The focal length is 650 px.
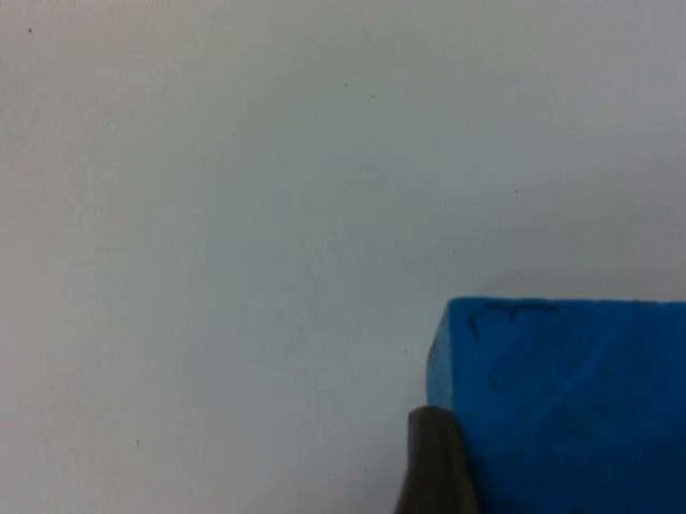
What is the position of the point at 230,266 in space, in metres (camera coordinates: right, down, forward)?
(-0.030, -0.003, 0.175)

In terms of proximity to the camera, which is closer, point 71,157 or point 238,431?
point 238,431

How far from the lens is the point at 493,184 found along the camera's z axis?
183mm

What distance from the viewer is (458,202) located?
18.1 centimetres

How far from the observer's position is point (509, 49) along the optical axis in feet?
0.66

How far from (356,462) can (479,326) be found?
0.184ft

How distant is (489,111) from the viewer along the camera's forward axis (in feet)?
0.63

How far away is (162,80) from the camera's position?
0.20 meters

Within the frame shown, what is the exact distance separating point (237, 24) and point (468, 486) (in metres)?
0.17

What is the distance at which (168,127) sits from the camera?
192 millimetres

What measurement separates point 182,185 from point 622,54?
0.447ft

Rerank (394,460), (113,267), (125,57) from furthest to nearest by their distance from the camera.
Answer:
(125,57)
(113,267)
(394,460)

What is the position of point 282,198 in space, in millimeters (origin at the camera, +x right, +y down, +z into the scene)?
(-17, -22, 182)

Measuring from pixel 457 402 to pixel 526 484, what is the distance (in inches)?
0.65

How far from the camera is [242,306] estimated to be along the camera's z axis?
171mm

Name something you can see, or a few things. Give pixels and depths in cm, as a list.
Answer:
- blue cube (568, 407): 11.0 cm

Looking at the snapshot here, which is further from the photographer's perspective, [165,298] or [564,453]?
[165,298]

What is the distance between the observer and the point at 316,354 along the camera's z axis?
0.17 m
